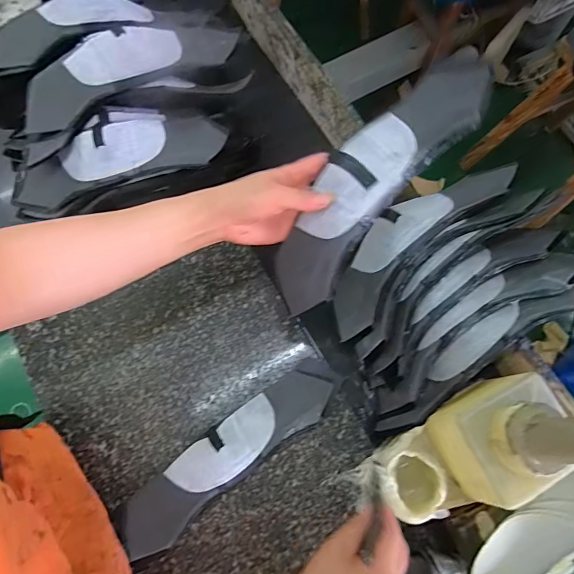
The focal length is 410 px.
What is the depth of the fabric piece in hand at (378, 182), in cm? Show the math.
Edge pixels: (478, 55), (279, 286)
Real size ≈ 29.7 cm
Size in pixels = √((478 - 279)² + (286 - 55)²) = 305 px
Depth = focal length × real size / size in pixels = 410 × 29.7 / 305 = 39.9 cm
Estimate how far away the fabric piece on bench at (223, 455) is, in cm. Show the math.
Edge pixels: (123, 545), (322, 375)
Real size ≈ 32.6 cm
Size in pixels = √((322 - 123)² + (545 - 375)²) = 262 px
Depth = focal length × real size / size in pixels = 410 × 32.6 / 262 = 51.0 cm
